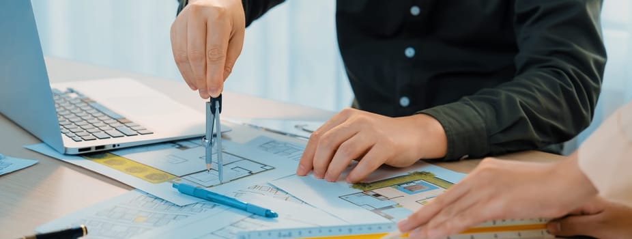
Operator: Please tell me the depth of the blue marker pen @ column 223, row 199 as seen from the camera.
Robot: About 113cm
Operator: how much behind point column 575, row 192 is the laptop keyboard @ column 91, row 119
Robot: About 48cm
Operator: Could you tell me how far apart the blue marker pen @ column 223, row 199 and the laptop keyboard @ column 91, row 119 really are?
Robot: About 39cm
Operator: depth of point column 555, row 135
Robot: About 139cm
Operator: Give the depth of point column 196, row 143 relative to the camera.
Robot: About 139cm
Operator: How far does point column 494, row 197 lie from the point of view of this shot?
Robot: About 100cm
